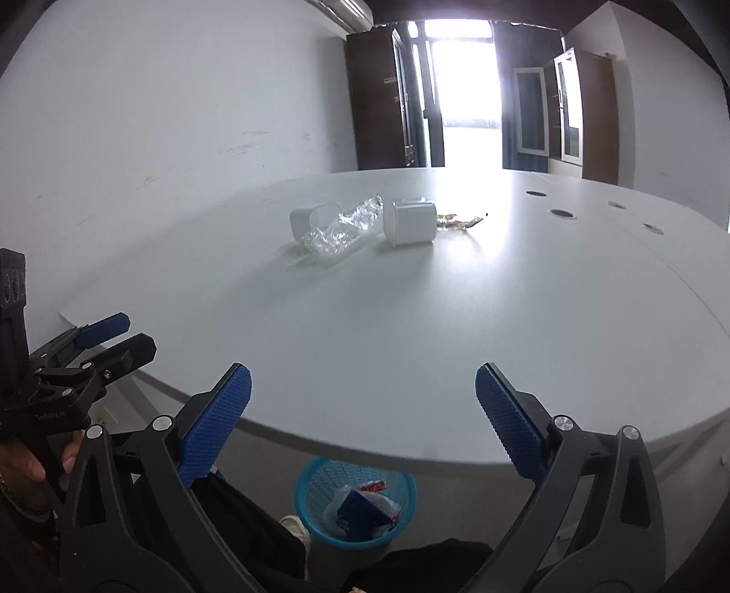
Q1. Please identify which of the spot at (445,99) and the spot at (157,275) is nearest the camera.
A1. Comparing the spot at (445,99) with the spot at (157,275), the nearer to the camera is the spot at (157,275).

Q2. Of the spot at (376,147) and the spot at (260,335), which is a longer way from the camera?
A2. Between the spot at (376,147) and the spot at (260,335), the one lying at greater depth is the spot at (376,147).

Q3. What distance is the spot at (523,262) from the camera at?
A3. From where the picture was taken, the spot at (523,262) is about 29.6cm away.

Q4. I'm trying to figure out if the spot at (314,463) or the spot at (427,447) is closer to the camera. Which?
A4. Looking at the spot at (314,463) and the spot at (427,447), the camera sits closer to the spot at (427,447).

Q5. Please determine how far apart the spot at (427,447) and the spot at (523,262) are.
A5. The real-world distance between the spot at (427,447) and the spot at (523,262) is approximately 25.7cm.

